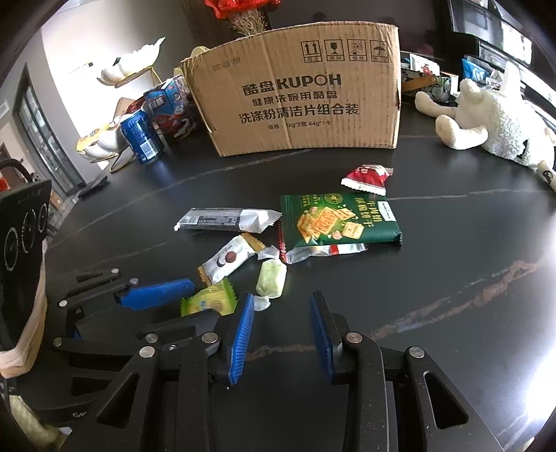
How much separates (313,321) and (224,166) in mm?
233

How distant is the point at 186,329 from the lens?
4.19 inches

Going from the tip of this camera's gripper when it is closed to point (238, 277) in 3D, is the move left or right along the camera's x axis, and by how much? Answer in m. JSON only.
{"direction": "left", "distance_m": 0.033}

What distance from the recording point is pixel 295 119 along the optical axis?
21.2 cm

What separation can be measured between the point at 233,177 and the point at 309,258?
0.474 feet

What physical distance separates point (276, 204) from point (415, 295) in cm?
14.1

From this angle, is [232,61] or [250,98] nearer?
[232,61]

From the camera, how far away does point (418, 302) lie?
0.383 feet

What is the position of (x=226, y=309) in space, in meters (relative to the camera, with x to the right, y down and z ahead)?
(-0.036, 0.047, 0.135)

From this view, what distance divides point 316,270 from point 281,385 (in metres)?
0.081

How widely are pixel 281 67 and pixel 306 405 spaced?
274 millimetres

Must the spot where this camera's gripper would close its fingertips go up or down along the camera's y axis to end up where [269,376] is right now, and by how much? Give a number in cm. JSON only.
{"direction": "down", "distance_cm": 4.7}

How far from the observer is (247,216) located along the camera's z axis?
0.566ft

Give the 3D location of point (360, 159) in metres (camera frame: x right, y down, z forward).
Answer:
(0.088, -0.088, 0.214)

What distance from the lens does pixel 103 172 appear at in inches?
18.72

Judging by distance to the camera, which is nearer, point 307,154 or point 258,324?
point 258,324

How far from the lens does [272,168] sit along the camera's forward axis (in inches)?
9.29

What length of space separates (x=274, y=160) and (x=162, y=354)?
0.230 metres

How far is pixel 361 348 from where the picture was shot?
0.229ft

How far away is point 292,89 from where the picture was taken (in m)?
0.181

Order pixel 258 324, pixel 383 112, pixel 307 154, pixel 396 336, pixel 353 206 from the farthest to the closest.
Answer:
pixel 307 154 > pixel 383 112 > pixel 353 206 > pixel 258 324 > pixel 396 336

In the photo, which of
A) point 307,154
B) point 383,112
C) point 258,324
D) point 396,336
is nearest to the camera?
point 396,336

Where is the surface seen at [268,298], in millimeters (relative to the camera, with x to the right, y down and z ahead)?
(-8, 39, 138)

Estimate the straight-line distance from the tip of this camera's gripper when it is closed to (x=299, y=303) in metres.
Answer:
0.014

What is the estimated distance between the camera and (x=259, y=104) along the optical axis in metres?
0.202

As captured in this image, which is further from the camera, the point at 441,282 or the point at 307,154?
the point at 307,154

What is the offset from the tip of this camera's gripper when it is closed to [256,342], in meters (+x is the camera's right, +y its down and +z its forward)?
(-0.017, 0.030, -0.003)
